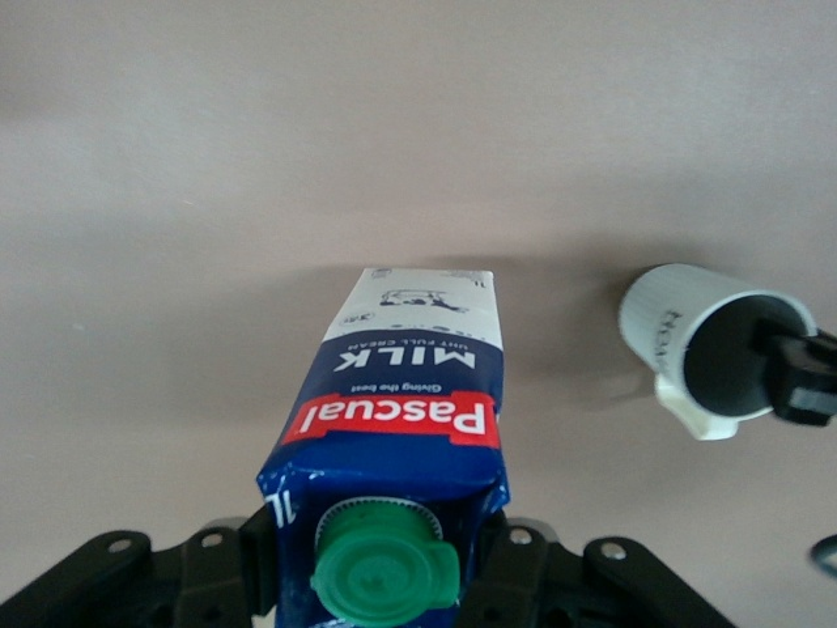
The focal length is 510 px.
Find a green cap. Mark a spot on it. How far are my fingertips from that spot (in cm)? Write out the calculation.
Where the fingertips would meet: pixel (390, 511), depth ≈ 16.4 cm
Green cap: pixel (385, 569), depth ≈ 11.5 cm
Ahead = object depth − fingertip depth = 11.5 − 16.4 = -4.9 cm
Right of the fingertips ≈ 0.2 cm
Down from the fingertips ≈ -0.5 cm
Distance = √(ahead² + right² + down²) = √((-4.9)² + 0.2² + (-0.5)²) = 4.9 cm
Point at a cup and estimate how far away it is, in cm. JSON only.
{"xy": [689, 319], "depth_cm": 29.9}
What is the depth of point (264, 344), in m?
0.40
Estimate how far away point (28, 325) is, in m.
0.39
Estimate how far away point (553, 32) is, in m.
0.33
